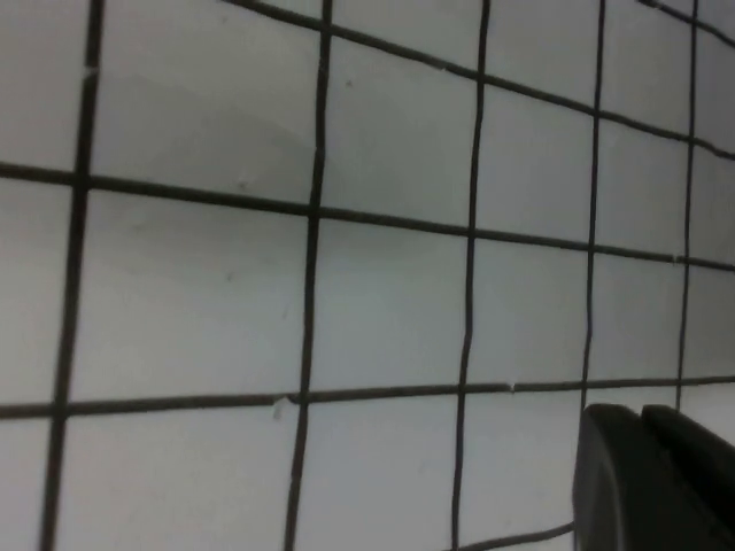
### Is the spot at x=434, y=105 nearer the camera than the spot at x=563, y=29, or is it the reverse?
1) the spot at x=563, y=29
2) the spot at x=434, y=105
2)

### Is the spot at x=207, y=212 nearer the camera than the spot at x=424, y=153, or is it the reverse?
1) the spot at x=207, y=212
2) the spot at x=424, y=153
1)

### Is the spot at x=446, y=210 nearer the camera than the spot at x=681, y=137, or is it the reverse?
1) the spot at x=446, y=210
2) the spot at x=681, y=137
1)

